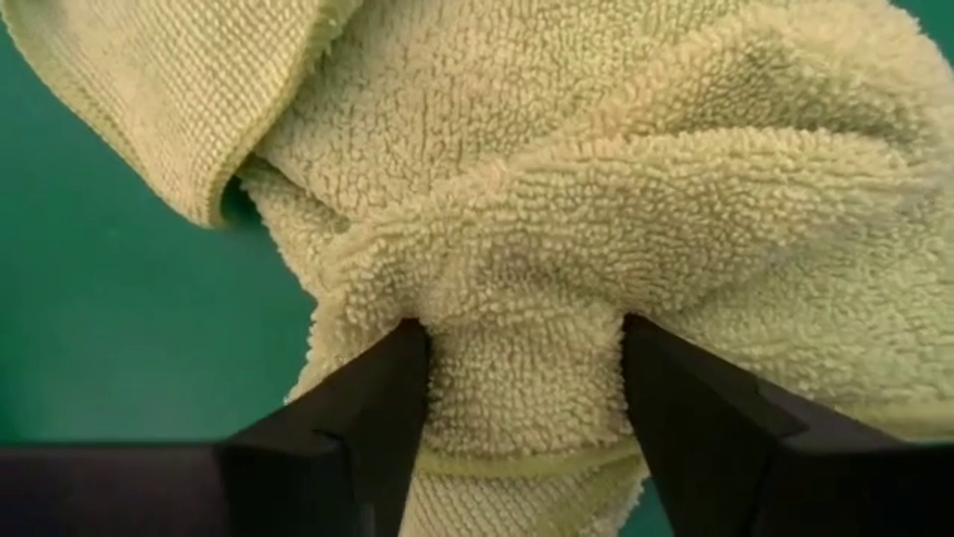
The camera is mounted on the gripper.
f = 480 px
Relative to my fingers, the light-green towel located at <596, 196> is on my right.
